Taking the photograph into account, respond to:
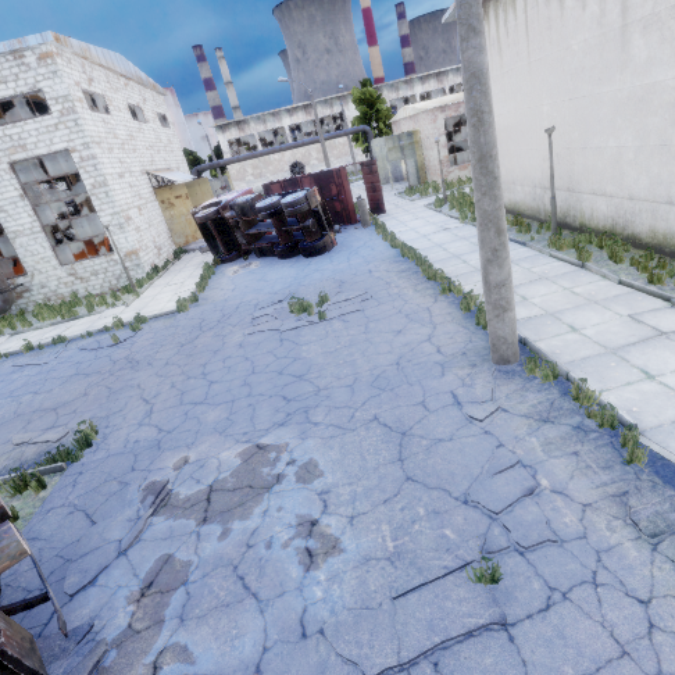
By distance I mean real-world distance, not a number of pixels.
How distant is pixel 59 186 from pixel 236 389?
65.7 metres

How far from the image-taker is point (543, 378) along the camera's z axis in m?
7.18

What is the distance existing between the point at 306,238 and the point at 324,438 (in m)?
14.1

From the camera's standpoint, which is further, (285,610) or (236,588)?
(236,588)

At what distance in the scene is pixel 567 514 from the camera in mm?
4905

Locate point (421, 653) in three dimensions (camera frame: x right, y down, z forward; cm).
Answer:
(76, 283, 399)

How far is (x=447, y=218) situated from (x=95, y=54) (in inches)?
809

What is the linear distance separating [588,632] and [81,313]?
72.3ft

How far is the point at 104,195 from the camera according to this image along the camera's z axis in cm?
2231

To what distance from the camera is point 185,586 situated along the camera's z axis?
5.37 m

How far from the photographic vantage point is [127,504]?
705 cm

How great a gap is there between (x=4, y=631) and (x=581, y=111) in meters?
15.8

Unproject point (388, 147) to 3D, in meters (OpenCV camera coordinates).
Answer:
(3.83, -14.12, 32.75)

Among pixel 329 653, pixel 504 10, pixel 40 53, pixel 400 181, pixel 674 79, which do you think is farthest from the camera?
pixel 400 181

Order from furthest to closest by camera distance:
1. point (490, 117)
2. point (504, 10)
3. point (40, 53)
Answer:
point (40, 53), point (504, 10), point (490, 117)

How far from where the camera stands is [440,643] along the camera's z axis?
13.3ft

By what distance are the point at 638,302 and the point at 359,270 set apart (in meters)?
9.22

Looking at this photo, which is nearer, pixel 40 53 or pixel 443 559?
pixel 443 559

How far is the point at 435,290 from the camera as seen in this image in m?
12.3

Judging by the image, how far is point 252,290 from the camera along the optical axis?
17068 mm

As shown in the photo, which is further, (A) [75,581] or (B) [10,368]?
(B) [10,368]

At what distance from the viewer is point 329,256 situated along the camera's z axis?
19.3 m

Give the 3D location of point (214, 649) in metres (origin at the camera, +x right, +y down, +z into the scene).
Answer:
(-1.23, 3.14, 4.58)
